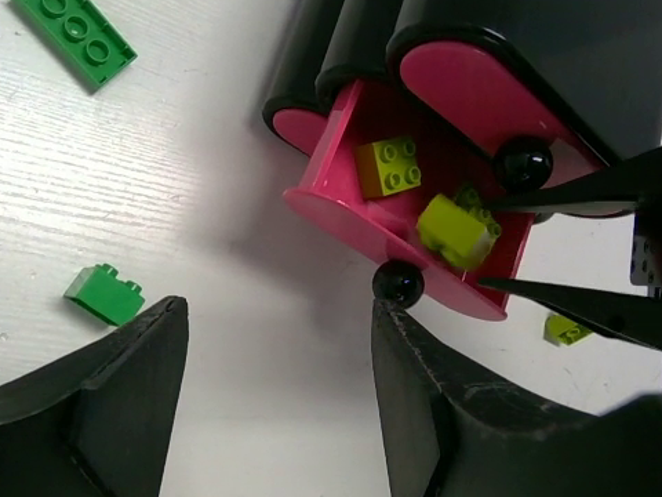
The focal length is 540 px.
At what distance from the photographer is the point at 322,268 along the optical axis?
0.400 meters

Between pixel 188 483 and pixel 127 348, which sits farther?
pixel 188 483

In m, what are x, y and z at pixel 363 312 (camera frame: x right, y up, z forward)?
(0.025, -0.050, 0.422)

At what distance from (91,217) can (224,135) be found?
0.338 ft

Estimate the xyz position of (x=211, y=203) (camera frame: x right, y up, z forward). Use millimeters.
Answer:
(-78, 29, 348)

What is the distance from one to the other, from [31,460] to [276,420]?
321 millimetres

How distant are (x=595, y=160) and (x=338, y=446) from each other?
258mm

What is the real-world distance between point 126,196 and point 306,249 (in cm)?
13.4

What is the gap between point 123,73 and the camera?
1.040ft

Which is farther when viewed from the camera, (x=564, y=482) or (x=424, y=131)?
(x=424, y=131)

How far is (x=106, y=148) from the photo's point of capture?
0.309 m

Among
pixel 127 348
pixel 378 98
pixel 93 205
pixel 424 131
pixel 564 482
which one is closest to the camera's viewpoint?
pixel 564 482

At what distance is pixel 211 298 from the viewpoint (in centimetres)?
34.5

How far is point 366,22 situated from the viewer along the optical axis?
0.960 feet

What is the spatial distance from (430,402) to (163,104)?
0.982 ft

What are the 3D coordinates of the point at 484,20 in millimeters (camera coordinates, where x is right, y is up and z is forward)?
(66, 99, 237)

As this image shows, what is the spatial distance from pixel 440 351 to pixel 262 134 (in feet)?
0.970

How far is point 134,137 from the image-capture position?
1.049 feet

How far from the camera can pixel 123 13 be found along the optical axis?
319mm

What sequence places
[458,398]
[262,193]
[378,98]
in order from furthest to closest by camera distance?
[262,193], [378,98], [458,398]

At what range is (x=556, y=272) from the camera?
58.9cm

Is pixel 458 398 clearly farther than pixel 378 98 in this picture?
No

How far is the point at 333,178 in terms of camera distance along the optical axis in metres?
0.315
